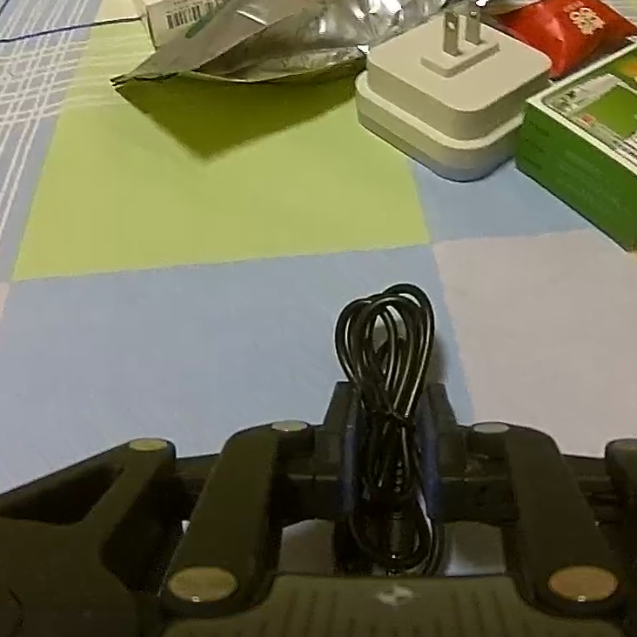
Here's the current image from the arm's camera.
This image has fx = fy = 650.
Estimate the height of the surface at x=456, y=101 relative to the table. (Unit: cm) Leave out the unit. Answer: 2.6
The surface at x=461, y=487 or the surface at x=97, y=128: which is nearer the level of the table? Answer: surface at x=97, y=128
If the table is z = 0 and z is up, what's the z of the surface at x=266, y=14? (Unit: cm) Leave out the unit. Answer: 3.9
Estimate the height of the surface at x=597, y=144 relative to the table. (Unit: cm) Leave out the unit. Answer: 3.0
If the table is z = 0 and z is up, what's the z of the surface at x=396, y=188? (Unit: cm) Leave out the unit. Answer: 0.0
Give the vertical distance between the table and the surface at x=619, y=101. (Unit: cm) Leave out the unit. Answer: 2.9
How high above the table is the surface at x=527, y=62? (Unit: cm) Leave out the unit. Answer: 2.5
